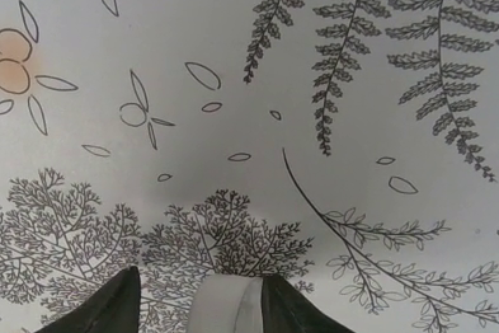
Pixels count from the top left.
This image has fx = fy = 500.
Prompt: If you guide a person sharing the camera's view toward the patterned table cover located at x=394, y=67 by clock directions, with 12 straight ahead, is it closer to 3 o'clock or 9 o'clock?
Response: 3 o'clock

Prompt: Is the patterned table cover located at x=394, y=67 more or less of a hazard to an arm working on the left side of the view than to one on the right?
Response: less

